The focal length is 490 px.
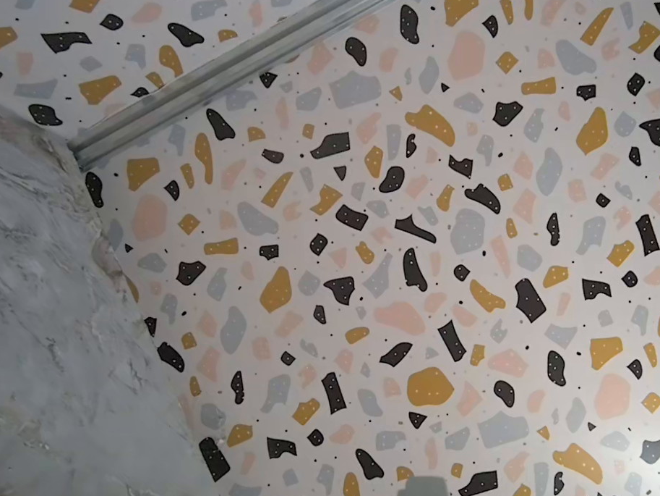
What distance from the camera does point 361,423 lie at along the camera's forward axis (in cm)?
67.5

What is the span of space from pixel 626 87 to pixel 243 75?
54.2 cm

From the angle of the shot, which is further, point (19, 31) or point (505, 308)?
point (505, 308)

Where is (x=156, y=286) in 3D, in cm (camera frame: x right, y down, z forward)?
(-24.0, 5.9, 76.2)

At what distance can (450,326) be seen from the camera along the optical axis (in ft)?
2.21

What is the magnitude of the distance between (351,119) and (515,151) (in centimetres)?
23.8

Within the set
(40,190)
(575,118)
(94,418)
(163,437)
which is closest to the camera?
(94,418)

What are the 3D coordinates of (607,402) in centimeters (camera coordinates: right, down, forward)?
(39.7, 20.4, 61.4)

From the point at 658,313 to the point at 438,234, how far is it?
1.113 feet

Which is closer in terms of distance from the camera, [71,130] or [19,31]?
[19,31]

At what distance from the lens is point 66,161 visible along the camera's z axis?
715 millimetres

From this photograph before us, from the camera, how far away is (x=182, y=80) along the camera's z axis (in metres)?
0.76

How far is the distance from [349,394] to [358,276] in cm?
15.8

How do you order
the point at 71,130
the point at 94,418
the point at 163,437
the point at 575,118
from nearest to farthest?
the point at 94,418 < the point at 163,437 < the point at 575,118 < the point at 71,130

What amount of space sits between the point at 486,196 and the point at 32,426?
0.57m

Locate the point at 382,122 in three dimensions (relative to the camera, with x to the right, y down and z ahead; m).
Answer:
(0.081, -0.161, 0.731)

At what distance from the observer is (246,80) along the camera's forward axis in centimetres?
77.4

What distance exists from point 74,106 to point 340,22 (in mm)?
359

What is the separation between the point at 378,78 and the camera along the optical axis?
738mm

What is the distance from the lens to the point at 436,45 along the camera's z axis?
72.6 centimetres

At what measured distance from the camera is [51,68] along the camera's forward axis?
26.39 inches

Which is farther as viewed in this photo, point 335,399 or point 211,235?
point 211,235

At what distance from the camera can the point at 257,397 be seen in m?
0.71
